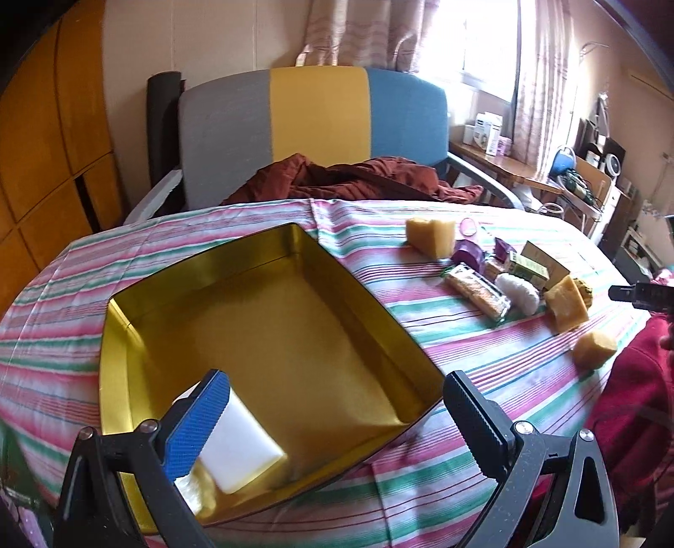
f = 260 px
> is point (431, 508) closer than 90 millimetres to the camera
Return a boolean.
False
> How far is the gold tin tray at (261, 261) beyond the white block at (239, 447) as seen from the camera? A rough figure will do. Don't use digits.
One hundred eighty-one millimetres.
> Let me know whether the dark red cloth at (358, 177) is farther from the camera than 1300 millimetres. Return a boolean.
False
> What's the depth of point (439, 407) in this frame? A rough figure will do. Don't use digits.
Two hundred ten millimetres.
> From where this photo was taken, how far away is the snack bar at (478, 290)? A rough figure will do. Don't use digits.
Three hundred four millimetres.
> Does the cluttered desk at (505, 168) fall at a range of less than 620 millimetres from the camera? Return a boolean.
False
